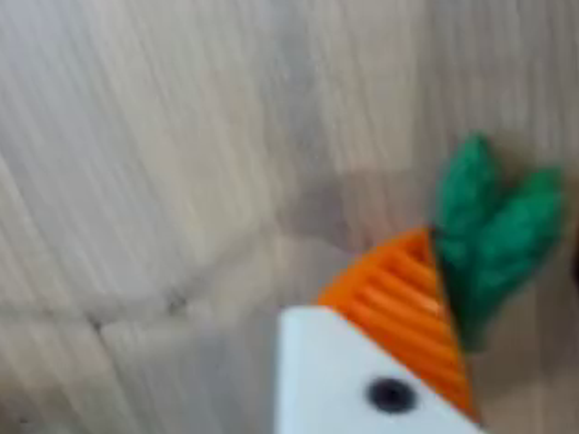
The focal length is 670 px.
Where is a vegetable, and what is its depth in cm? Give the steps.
Pixel: (493, 234)
Endpoints: (435, 226), (538, 271)
Size in pixels = √((538 − 435)² + (271 − 226)²) = 112 px
Real size ≈ 3.1 cm
Depth = focal length × real size ÷ size in pixels = 670 × 3.1 ÷ 112 = 18.5 cm
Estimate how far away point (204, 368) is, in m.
0.22
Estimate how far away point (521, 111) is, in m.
0.17
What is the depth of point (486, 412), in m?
0.23
